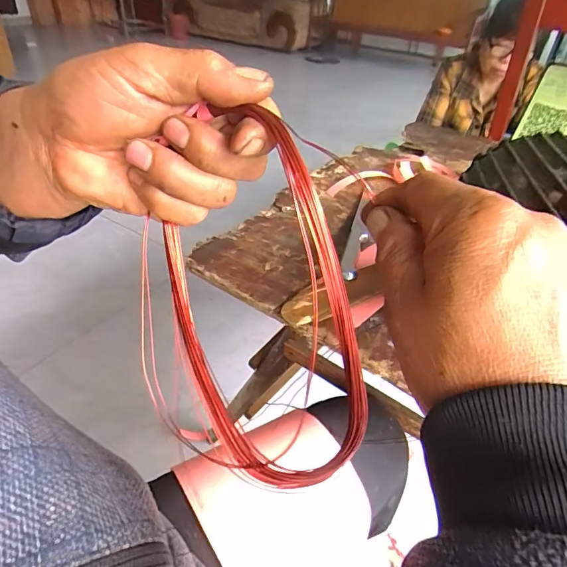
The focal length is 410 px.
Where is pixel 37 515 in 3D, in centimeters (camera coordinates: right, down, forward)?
(-9.4, 8.9, 15.7)

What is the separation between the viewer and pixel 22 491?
0.16 m

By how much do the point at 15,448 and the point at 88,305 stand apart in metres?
1.31

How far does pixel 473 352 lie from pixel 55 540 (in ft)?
0.54

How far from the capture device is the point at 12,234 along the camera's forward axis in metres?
0.24

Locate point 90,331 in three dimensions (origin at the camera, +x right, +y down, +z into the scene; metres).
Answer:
(-0.604, 0.151, 1.284)

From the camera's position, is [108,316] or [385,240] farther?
[108,316]

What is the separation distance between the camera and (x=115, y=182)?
0.742 ft

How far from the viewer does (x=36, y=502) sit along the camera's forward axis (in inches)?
6.28

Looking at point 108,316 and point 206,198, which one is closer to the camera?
point 206,198

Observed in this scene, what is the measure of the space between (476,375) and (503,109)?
3.116 feet

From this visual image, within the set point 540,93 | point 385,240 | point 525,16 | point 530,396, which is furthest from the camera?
point 525,16

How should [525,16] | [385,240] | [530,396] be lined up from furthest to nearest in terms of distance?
1. [525,16]
2. [385,240]
3. [530,396]

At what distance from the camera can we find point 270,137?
20.5 centimetres

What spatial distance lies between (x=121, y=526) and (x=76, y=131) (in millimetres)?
184

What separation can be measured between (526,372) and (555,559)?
50 millimetres

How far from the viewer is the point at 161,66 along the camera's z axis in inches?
7.71

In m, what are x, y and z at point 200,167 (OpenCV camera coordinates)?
(-0.043, -0.060, 0.211)

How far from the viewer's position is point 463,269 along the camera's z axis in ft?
0.47

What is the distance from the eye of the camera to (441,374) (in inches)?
5.56

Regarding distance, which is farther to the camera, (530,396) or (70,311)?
(70,311)

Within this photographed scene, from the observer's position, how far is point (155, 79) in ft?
0.65

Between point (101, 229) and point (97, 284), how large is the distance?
318 millimetres
